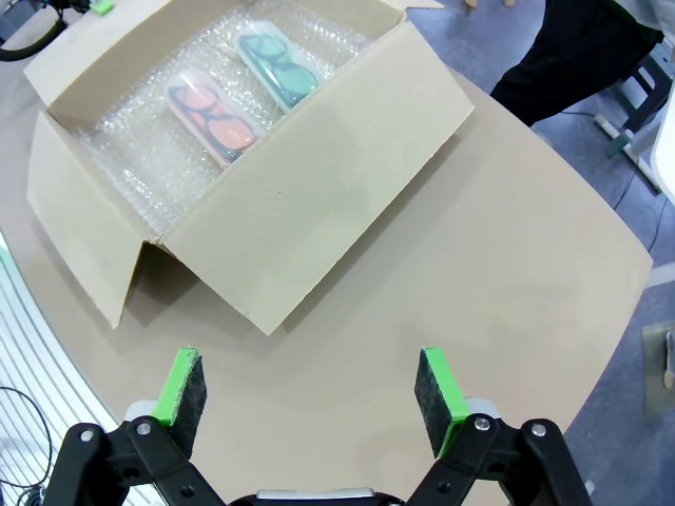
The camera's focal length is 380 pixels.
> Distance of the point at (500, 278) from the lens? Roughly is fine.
about 39 centimeters
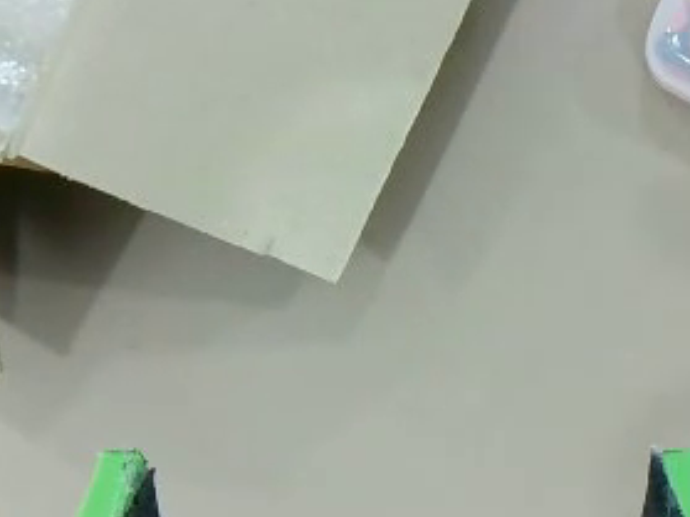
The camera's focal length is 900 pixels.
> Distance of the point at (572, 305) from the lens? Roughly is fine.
about 35 centimeters
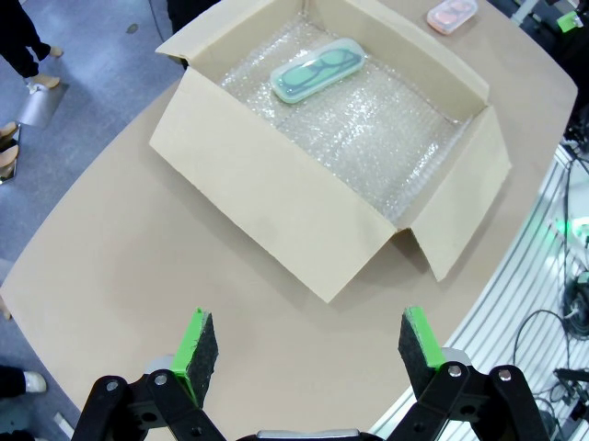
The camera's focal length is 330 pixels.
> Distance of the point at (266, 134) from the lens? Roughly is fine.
about 39 centimeters
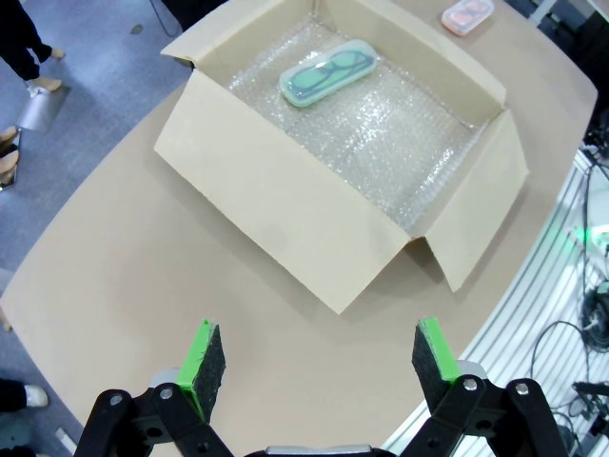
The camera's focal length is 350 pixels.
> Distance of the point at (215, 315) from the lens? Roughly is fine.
about 44 centimeters
